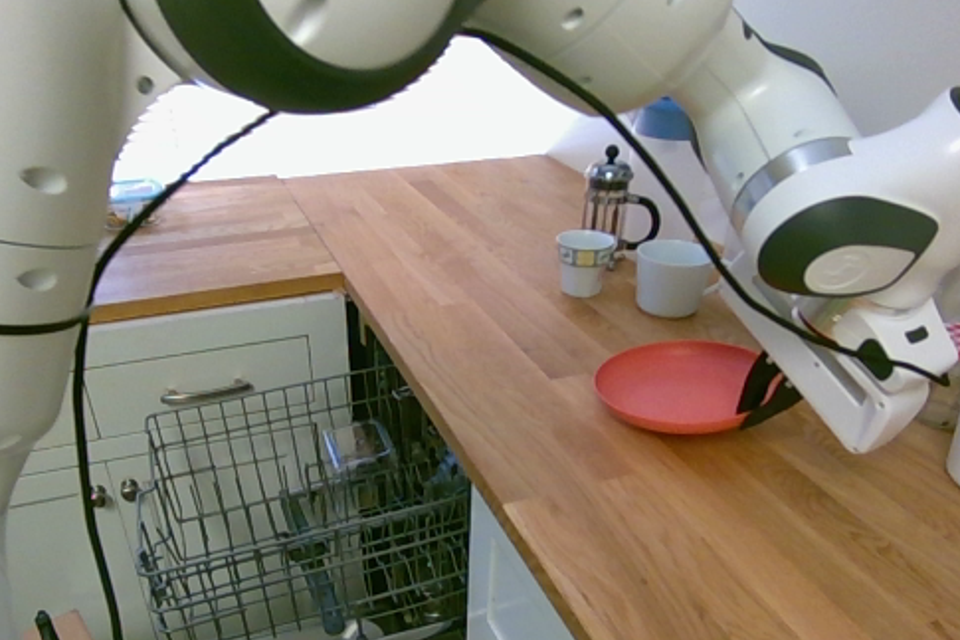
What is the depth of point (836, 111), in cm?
50.9
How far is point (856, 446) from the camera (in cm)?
62.2
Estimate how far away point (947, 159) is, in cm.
46.4
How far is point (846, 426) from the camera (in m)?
0.627
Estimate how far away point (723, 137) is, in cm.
53.7
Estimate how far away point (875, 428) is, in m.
0.596
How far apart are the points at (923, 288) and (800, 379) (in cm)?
13.1
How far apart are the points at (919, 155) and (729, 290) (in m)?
0.244
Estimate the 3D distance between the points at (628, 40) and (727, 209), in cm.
23.8
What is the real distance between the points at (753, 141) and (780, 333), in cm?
20.5
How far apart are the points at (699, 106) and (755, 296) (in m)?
0.212
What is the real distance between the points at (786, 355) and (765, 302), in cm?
5.0
